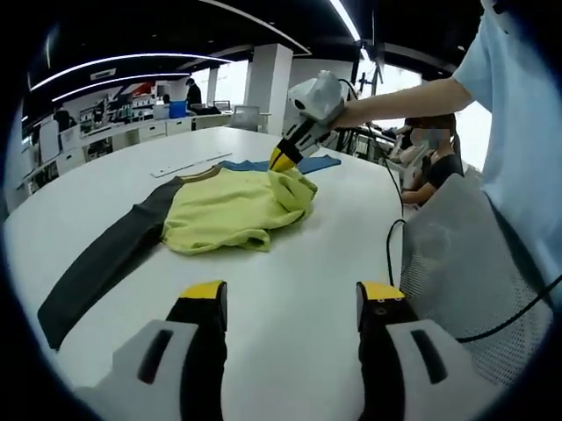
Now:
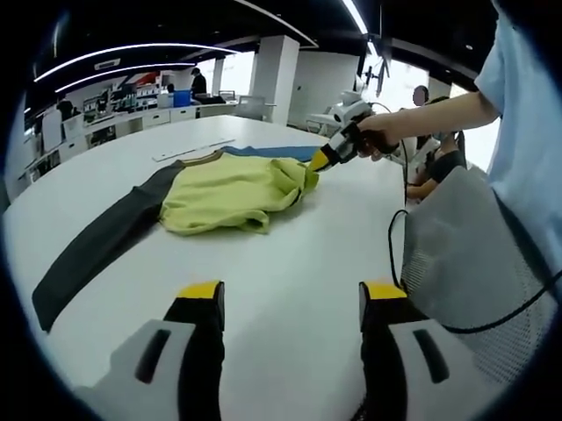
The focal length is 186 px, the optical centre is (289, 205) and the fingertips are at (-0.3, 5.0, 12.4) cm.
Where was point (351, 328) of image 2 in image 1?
[352, 337]
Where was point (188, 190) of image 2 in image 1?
[188, 209]
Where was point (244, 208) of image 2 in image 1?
[245, 227]
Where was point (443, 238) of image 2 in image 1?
[442, 241]
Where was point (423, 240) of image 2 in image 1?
[422, 245]
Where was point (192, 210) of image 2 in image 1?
[194, 230]
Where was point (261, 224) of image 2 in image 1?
[263, 243]
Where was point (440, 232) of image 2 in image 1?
[439, 236]
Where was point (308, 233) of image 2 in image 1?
[309, 249]
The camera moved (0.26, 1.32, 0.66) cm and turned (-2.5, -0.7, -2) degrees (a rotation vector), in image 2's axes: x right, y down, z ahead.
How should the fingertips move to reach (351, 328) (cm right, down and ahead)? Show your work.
In image 1: (352, 337)
Lens distortion: too large to triangulate
Depth ≈ 14.3 cm
Right of the camera ≈ 6.0 cm
Down from the camera ≈ 11.9 cm
Offset = (right, down, depth) − fingertips = (6.0, 11.9, 14.3) − (-0.3, 5.0, 12.4) = (6.3, 6.9, 1.9) cm
Would closing now pinch that exact spot? no
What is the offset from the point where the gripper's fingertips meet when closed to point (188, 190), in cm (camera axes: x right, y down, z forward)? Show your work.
In image 1: (188, 209)
Lens distortion: too large to triangulate
Depth ≈ 28.4 cm
Right of the camera ≈ -17.4 cm
Down from the camera ≈ -2.5 cm
Offset = (right, down, depth) − fingertips = (-17.4, -2.5, 28.4) − (-0.3, 5.0, 12.4) = (-17.1, -7.5, 16.0) cm
Would closing now pinch that exact spot? no
